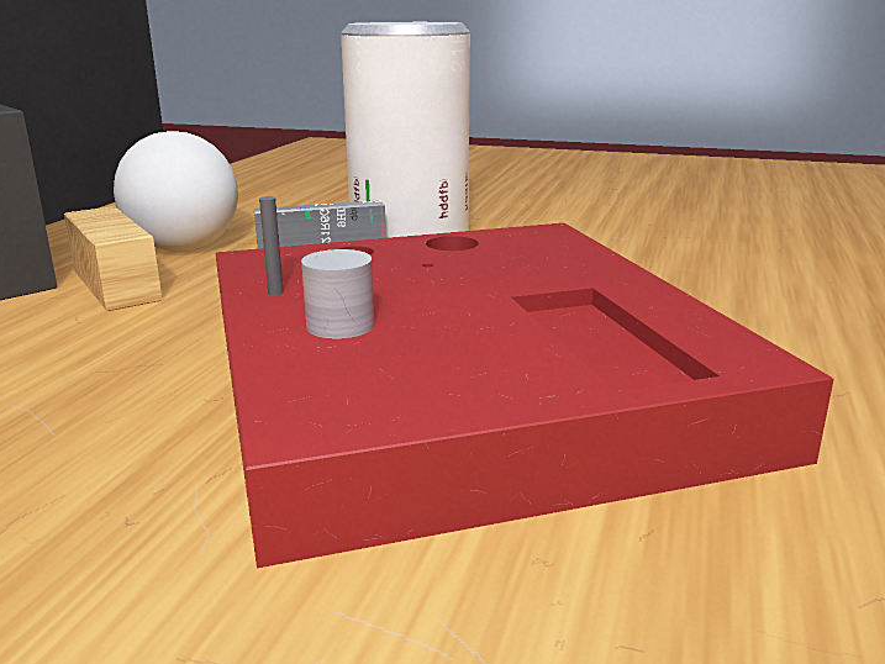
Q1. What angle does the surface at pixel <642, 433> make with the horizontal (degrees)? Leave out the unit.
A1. 90

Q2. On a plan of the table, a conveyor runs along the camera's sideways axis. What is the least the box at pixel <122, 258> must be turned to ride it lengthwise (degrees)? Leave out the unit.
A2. 56

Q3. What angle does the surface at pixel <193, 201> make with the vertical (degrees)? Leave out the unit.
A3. 1

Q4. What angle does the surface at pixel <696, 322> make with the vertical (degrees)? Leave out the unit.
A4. 90

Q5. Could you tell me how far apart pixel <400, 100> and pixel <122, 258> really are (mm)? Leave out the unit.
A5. 152

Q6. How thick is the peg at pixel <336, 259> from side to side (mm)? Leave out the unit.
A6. 23

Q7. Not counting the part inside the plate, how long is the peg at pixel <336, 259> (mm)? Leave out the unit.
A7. 24

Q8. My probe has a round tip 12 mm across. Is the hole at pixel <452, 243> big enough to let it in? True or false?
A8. true

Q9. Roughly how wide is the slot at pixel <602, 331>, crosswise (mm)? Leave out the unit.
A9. 34

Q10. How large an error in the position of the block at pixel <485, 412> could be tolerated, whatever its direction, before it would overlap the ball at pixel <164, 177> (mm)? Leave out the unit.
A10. 82

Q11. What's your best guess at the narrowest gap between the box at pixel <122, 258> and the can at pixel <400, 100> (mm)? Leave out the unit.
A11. 107

